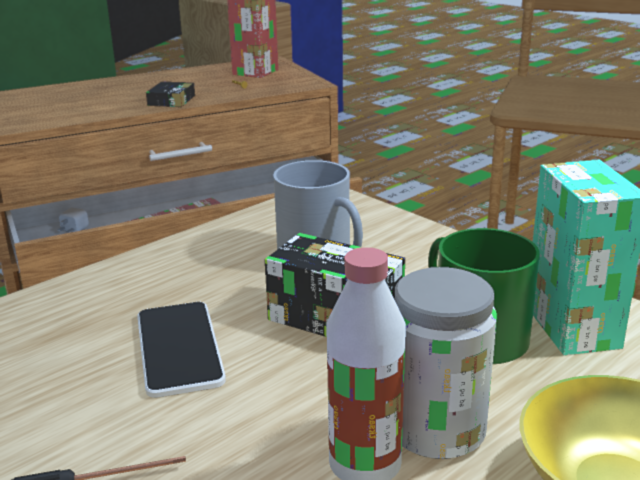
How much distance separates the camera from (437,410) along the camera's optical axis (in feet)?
2.017

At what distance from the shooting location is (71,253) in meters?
1.370

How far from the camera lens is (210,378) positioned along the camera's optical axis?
0.732m

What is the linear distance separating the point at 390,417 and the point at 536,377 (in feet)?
0.664

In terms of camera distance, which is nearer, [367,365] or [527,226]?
[367,365]

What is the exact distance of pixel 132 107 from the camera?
1529mm

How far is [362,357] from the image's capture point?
566mm

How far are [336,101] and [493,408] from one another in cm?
104.2

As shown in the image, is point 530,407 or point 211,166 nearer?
point 530,407

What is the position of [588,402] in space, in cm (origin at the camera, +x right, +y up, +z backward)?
(21.8, -13.2, -65.9)

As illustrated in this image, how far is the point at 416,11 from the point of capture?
5.620 metres

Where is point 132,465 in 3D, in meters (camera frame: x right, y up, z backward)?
(-0.145, -0.174, -0.628)

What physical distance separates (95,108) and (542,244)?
3.305 feet

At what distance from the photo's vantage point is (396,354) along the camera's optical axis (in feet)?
1.887

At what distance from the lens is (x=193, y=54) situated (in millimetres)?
2305

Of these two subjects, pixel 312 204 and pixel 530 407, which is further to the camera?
pixel 312 204

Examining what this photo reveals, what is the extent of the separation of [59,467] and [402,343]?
292 mm
